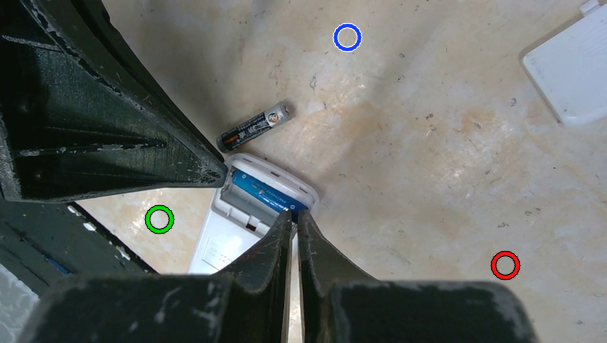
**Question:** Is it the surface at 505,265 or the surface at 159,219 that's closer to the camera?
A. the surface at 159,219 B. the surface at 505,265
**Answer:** B

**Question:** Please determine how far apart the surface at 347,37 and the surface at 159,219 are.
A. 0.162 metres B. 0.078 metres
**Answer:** A

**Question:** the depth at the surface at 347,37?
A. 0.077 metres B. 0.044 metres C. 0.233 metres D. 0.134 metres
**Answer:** D

